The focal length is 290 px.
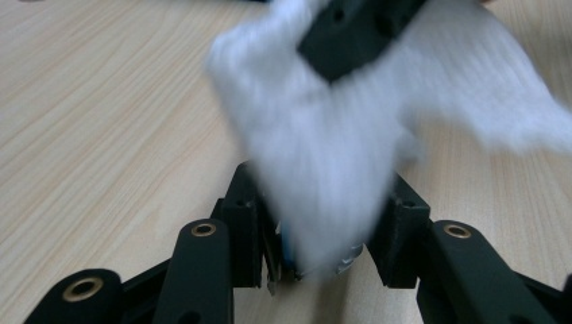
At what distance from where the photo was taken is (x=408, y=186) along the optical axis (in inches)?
3.19

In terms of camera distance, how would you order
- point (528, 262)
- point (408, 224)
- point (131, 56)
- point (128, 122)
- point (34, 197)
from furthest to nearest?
point (131, 56) → point (128, 122) → point (34, 197) → point (528, 262) → point (408, 224)

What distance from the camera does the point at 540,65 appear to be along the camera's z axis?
197 mm

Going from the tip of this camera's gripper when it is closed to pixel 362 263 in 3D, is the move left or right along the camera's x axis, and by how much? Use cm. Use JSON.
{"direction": "right", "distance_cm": 2.3}

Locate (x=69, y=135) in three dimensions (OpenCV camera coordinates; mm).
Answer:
(-130, -16, 175)

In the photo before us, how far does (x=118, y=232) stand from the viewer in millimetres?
136

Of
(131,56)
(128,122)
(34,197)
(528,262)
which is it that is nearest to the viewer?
(528,262)

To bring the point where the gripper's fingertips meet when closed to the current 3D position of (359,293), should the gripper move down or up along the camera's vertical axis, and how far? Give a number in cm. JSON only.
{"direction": "down", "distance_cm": 4.5}

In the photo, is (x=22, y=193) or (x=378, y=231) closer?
(x=378, y=231)

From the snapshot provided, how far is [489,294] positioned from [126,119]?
194 mm

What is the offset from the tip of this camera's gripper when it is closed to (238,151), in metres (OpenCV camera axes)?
(-0.036, -0.013, 0.049)

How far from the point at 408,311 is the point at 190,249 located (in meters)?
0.09

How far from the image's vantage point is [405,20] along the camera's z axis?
75 mm

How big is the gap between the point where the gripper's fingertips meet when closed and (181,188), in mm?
73

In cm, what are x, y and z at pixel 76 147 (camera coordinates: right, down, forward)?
(-12.2, -0.8, 16.9)

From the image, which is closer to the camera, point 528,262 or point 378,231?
point 378,231

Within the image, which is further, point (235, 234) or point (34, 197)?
point (34, 197)

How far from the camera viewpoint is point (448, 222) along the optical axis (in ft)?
0.24

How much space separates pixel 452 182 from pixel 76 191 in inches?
7.58

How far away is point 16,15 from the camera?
0.27 meters

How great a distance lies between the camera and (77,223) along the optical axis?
140mm

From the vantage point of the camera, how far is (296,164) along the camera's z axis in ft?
0.25

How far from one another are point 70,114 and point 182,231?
6.68 inches

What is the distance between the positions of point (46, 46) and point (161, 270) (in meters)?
0.26

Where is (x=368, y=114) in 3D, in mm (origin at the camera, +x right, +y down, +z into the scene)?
(22, -13, 77)

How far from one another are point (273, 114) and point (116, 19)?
25.8cm

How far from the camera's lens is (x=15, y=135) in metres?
0.18
